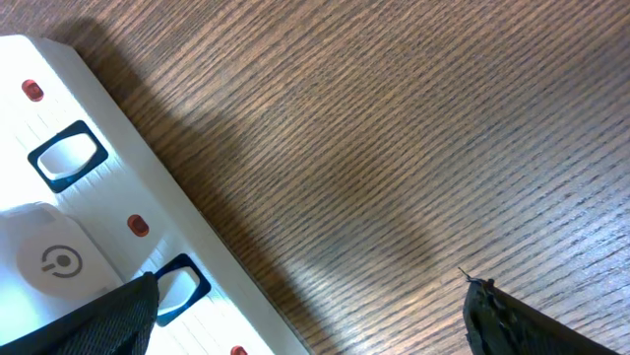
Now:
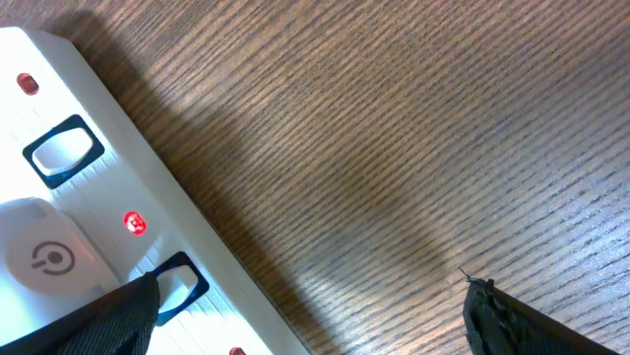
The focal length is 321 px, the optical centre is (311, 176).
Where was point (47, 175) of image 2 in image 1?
[52, 179]
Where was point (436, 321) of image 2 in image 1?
[430, 320]
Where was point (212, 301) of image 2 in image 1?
[213, 301]
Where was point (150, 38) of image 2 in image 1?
[151, 46]
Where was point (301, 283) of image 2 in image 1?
[299, 283]
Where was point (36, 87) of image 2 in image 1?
[41, 93]
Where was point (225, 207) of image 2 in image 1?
[226, 210]
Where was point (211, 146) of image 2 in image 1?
[211, 150]
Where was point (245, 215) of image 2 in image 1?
[245, 217]
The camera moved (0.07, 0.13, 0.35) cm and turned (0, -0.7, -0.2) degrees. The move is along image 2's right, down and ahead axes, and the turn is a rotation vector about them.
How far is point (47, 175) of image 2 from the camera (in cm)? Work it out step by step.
Same point in image 1: (52, 179)
Lens distortion: small
With the camera's turn undone = (52, 179) rotated by (0, 0.7, 0.2) degrees = (58, 178)
Disparity in x = 58 − 47 = 11 px
Pixels from centre = 58 − 311 = -253 px
Depth = (focal length × move right − pixels from centre × move ahead) / disparity = (321 × 0.07 − (-253) × 0.35) / 11 = (22.47 − (-88.55)) / 11 = 111.02 / 11 = 10.1 cm
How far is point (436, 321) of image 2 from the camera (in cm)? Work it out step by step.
Same point in image 1: (430, 320)
Lens distortion: small
With the camera's turn undone = (430, 320) rotated by (0, 0.7, 0.2) degrees = (434, 321)
Disparity in x = 434 − 436 = -2 px, too small to triangulate
Estimated depth ≈ 11.0 cm
